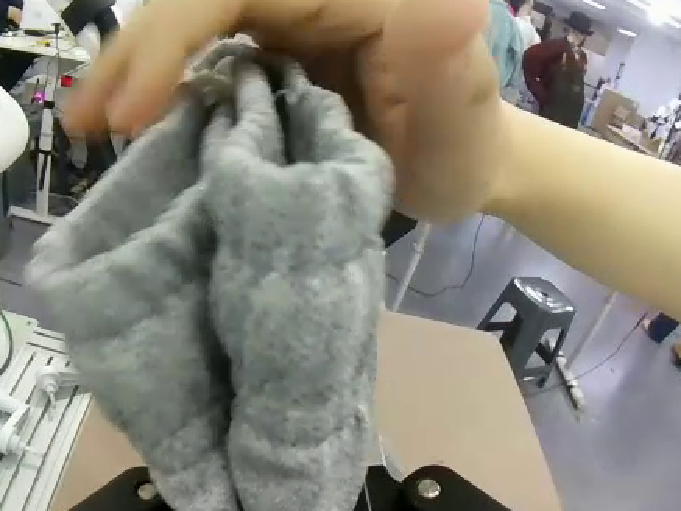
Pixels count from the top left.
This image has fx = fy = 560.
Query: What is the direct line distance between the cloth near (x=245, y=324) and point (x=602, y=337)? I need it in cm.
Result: 325 centimeters.
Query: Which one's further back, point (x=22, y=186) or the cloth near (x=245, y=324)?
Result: Point (x=22, y=186).
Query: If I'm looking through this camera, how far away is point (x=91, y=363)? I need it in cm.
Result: 8 centimeters.
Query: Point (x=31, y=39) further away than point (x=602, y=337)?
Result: Nope.
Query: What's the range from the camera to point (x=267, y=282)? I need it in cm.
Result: 7 centimeters.
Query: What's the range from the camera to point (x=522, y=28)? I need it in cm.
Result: 378 centimeters.
